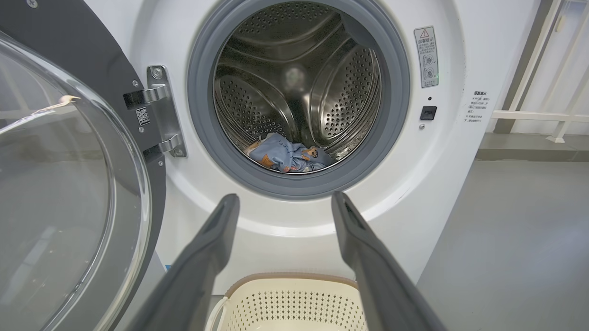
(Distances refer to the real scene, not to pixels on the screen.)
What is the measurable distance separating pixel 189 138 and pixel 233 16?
0.180 metres

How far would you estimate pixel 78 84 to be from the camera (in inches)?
6.14

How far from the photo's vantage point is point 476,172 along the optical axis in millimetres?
1083

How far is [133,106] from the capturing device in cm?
26.0

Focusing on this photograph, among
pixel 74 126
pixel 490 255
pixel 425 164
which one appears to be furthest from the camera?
pixel 490 255

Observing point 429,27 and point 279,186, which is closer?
point 429,27

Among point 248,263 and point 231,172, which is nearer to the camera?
point 231,172

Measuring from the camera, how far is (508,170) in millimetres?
1089

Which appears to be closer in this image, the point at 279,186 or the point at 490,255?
the point at 279,186

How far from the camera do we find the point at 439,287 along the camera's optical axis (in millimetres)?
564

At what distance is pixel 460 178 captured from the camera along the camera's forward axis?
1.234 ft

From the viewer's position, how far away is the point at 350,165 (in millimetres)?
396

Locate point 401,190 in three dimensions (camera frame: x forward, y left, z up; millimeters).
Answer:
(398, -183, -44)

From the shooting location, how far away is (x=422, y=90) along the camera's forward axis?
321mm

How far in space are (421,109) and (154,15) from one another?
37.3 cm

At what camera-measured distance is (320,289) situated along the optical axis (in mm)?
460

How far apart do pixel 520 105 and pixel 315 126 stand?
1352mm

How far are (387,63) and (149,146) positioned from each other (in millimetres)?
327

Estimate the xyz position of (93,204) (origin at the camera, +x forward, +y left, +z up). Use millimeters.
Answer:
(221, 200, -39)

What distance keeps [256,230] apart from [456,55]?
1.342 feet

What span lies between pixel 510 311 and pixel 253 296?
57.8 centimetres

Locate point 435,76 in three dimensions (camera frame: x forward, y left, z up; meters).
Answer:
(0.311, -0.193, 0.122)

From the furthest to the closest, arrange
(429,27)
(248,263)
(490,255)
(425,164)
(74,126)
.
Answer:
(490,255) → (248,263) → (425,164) → (429,27) → (74,126)
